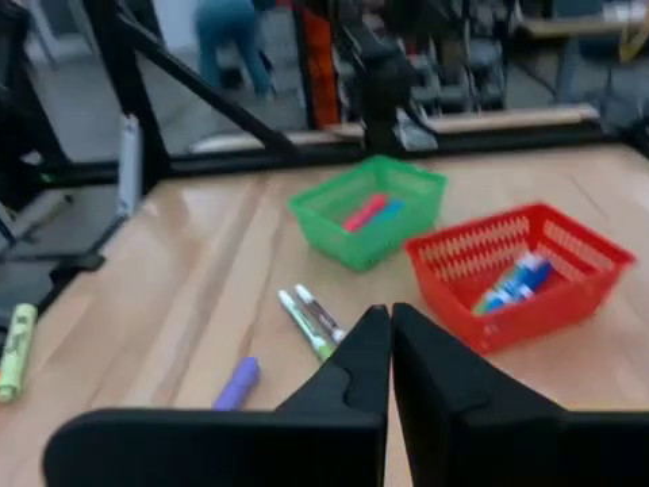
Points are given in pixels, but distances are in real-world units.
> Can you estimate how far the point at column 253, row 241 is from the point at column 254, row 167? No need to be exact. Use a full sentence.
The point at column 254, row 167 and the point at column 253, row 241 are 20 cm apart.
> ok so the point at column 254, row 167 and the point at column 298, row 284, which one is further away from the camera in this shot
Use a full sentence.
Out of the point at column 254, row 167 and the point at column 298, row 284, the one further from the camera is the point at column 254, row 167.
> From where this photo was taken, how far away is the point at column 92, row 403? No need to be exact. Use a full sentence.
The point at column 92, row 403 appears at a camera distance of 35 cm.
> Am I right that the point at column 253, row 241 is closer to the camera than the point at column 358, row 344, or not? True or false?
false
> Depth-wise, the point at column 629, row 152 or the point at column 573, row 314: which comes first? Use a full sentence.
Of the point at column 629, row 152 and the point at column 573, row 314, nearest the camera position is the point at column 573, row 314.
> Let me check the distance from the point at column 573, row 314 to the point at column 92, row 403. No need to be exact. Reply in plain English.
Straight-line distance, the point at column 573, row 314 to the point at column 92, row 403: 39 cm.
